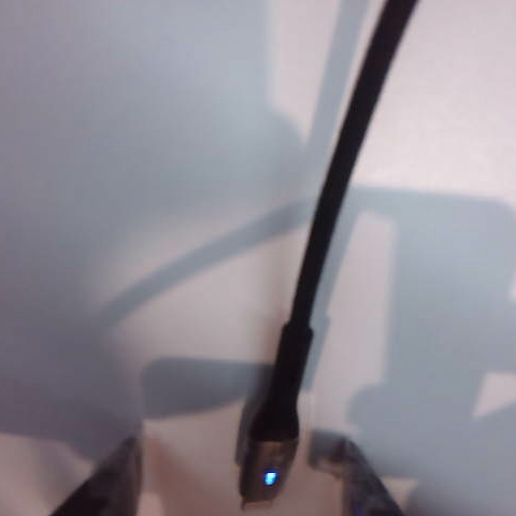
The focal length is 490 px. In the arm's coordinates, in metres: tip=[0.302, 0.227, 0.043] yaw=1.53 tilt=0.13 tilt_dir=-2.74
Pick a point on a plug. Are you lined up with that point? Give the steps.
Plug: at (272, 453)
Spot straight below the gripper: (243, 436)
Offset right in the picture ≈ 0.006 m
Offset up in the picture ≈ -0.002 m
Picture right, in the arm's axes = (cos(yaw), sin(yaw)) = (cos(1.53), sin(1.53)) = (0.041, 0.999)
Picture up, in the arm's axes = (-sin(yaw), cos(yaw)) = (-0.999, 0.041)
Move = offset right · picture right + offset up · picture up = 0.006 · (0.041, 0.999) + (-0.002) · (-0.999, 0.041) = (0.002, 0.006) m
Goal = tip + move = (0.302, 0.227) + (0.002, 0.006) = (0.304, 0.233) m
Length of the move = √(0.002² + 0.006²) = 0.006 m
Lined up (within 0.02 m)? 0.006 < 0.02, so yes
